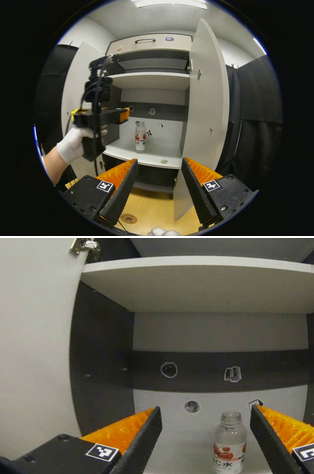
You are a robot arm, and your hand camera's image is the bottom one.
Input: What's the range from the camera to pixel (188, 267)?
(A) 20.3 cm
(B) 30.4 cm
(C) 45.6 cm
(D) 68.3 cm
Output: A
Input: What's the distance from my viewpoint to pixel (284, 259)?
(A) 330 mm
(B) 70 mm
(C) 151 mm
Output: A
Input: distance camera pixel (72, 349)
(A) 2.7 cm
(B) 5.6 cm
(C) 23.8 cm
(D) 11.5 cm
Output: C
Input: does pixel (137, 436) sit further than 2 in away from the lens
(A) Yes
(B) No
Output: A
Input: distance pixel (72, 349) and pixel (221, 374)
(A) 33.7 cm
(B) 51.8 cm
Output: A
